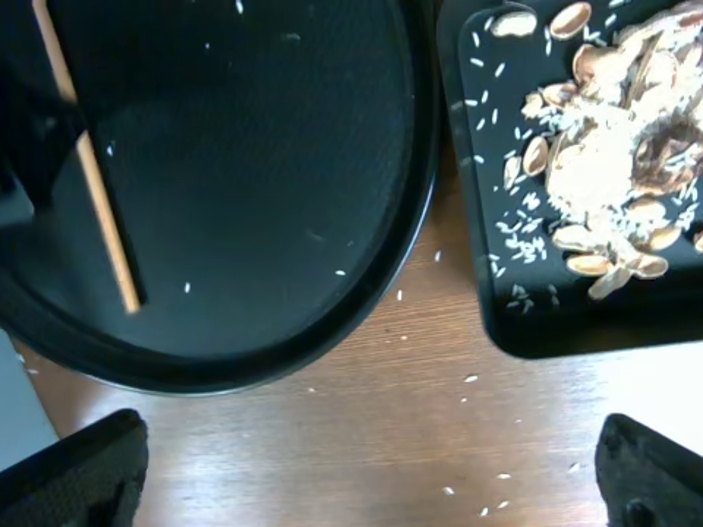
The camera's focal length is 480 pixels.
Quick one: depth of the surface at x=43, y=360? Answer: 0.368 m
Quick one: depth of the surface at x=182, y=126? Answer: 0.287 m
Quick one: depth of the surface at x=78, y=354? Answer: 0.343 m
